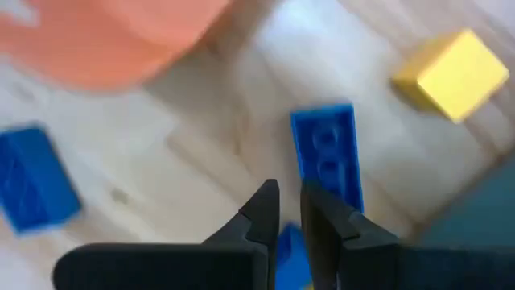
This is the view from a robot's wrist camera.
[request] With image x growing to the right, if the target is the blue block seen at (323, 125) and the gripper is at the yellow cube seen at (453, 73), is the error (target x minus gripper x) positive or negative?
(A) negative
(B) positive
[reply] (A) negative
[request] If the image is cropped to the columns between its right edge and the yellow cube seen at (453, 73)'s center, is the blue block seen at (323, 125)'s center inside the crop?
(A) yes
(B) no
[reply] (B) no
